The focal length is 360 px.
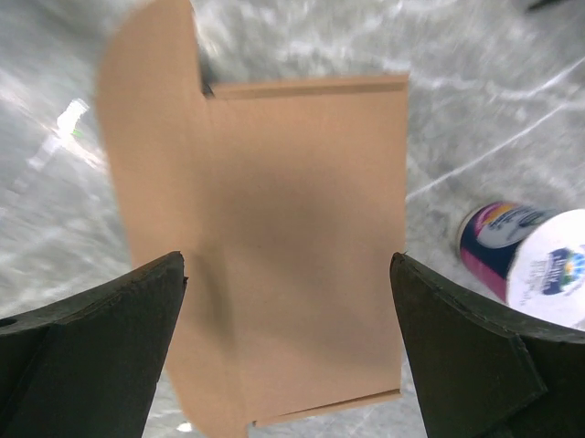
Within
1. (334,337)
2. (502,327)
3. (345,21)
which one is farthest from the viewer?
(345,21)

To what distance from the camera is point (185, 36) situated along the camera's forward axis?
0.413ft

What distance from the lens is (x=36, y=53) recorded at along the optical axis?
0.578 ft

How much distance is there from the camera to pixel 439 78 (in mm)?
218

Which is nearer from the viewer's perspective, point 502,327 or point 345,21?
point 502,327

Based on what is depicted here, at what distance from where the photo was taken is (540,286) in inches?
7.73

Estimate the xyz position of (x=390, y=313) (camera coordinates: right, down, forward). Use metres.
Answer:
(0.046, 0.049, 0.182)

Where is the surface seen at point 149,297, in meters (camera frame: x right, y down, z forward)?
(-0.048, 0.026, 0.115)

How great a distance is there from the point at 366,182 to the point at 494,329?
0.09 meters

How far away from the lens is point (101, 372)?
0.09 m

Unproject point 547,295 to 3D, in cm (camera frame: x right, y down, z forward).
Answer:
(13.9, 4.4, 20.0)

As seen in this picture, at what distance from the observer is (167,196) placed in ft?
0.48

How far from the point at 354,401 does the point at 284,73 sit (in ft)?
0.63

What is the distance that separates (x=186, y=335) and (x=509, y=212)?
196 millimetres

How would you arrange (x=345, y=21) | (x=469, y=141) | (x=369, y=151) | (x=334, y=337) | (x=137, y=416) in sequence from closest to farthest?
(x=137, y=416) < (x=369, y=151) < (x=334, y=337) < (x=345, y=21) < (x=469, y=141)

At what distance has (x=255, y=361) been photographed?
17.2 centimetres

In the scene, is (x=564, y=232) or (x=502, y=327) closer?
(x=502, y=327)

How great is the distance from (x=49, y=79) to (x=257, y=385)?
0.610 feet

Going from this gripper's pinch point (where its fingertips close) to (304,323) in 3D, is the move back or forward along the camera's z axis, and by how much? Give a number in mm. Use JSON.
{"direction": "forward", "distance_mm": 21}

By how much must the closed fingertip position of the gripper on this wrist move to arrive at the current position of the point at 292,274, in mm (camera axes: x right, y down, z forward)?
(3, 7, 10)

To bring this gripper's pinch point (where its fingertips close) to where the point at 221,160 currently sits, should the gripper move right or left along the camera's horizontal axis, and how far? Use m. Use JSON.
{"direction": "left", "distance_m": 0.025}

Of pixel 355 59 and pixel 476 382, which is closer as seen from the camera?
pixel 476 382

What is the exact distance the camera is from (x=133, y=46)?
0.13 metres

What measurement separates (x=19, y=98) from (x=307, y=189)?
0.511 feet

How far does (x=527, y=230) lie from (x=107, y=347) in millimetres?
201

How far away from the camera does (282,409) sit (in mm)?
190

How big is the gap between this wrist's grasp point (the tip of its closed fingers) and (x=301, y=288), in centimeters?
2.1
